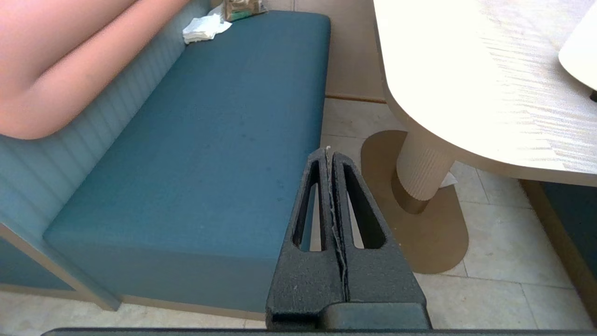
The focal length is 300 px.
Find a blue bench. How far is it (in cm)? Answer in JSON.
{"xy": [210, 140], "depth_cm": 74.8}
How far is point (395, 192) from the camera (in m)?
1.194
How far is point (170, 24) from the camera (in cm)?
96.6
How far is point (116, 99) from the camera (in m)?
0.733
